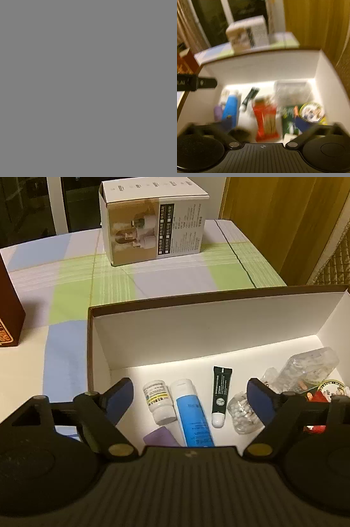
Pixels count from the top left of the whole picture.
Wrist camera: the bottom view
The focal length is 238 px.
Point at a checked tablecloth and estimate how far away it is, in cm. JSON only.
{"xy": [68, 274], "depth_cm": 40.0}
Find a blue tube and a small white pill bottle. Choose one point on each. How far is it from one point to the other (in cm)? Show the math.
Blue tube: at (193, 415), depth ≈ 24.3 cm
Small white pill bottle: at (159, 402), depth ≈ 25.0 cm
Difference in the image plane ≈ 3.9 cm
Depth difference = 25.0 - 24.3 = 0.7 cm
Straight-line distance = √(difference in the image plane² + depth difference²) = √(3.9² + 0.7²) = 4.0 cm
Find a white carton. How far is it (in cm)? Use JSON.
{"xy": [153, 223], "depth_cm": 38.4}
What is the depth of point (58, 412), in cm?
8.2
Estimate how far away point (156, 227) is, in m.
0.395
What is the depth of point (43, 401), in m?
0.082
